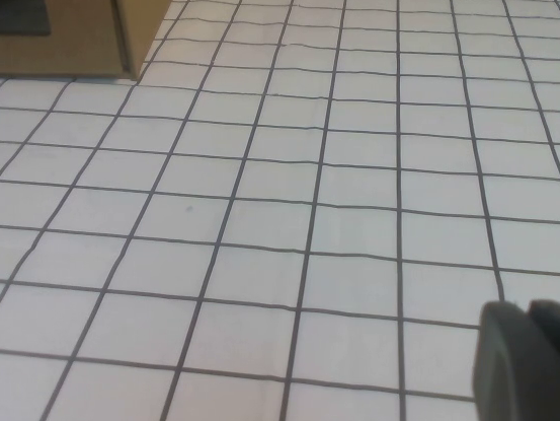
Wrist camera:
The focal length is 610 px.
Input: Compared with the spot at (57, 231), is the spot at (81, 133) closer to the camera? Write 1 for yes and 0 for no.
Output: 0
Input: what is distance between the spot at (103, 339) and the box at (73, 29)
Output: approximately 24.3 centimeters
Input: Estimate how far from the lens the spot at (103, 339) is.
Output: approximately 27.6 centimeters
